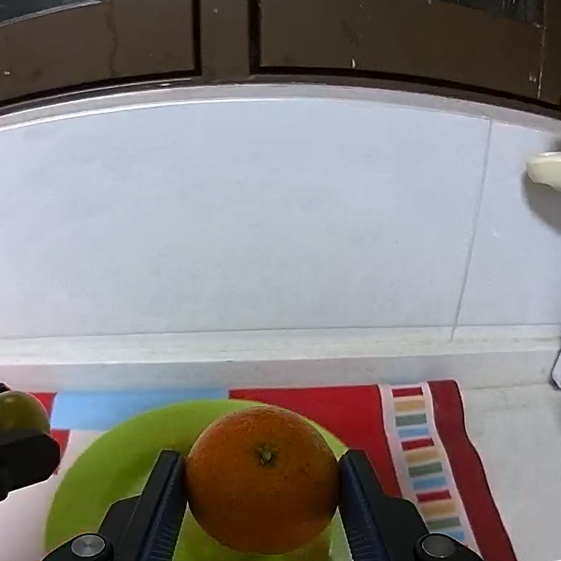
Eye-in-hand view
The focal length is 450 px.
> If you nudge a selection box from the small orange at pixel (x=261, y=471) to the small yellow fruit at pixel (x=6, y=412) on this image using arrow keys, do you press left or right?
left
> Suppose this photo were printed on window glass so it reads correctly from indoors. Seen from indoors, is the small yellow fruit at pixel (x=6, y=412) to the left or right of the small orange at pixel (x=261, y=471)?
left
